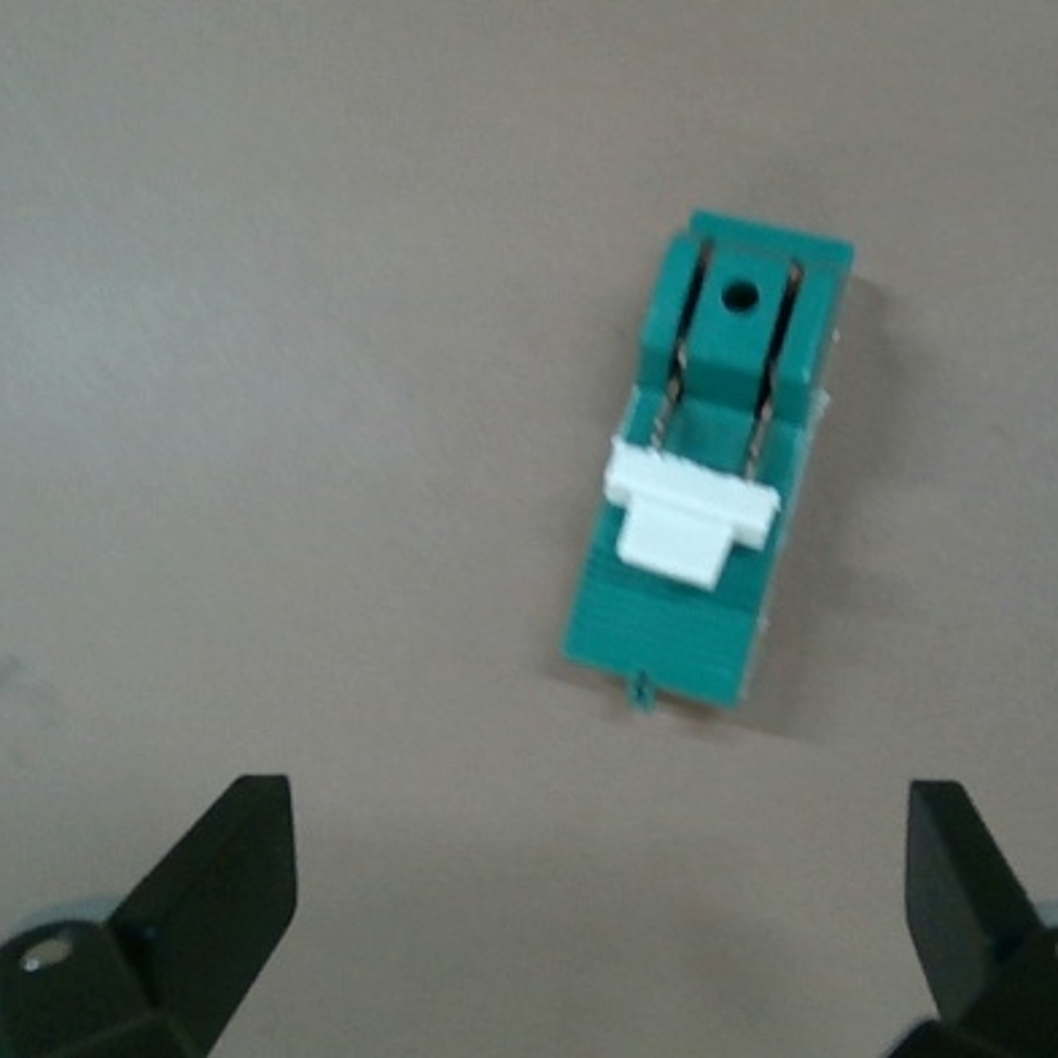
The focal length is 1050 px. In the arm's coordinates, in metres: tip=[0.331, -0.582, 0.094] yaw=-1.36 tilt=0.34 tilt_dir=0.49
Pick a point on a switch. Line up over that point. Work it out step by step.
Switch: at (725, 337)
Where the gripper would land: (668, 784)
Offset right in the image ≈ 0.021 m
Offset up in the image ≈ 0.102 m
Image right, in the arm's axes = (cos(yaw), sin(yaw)) = (cos(-1.36), sin(-1.36)) = (0.209, -0.978)
Image up, in the arm's axes = (-sin(yaw), cos(yaw)) = (0.978, 0.209)
Move = offset right × image right + offset up × image up = 0.021 × (0.209, -0.978) + 0.102 × (0.978, 0.209) = (0.104, 0.001) m
Target = tip + move = (0.331, -0.582) + (0.104, 0.001) = (0.435, -0.581) m
Length of the move = √(0.104² + 0.001²) = 0.104 m
Already lined up (within 0.02 m)? 0.104 ≥ 0.02, so no
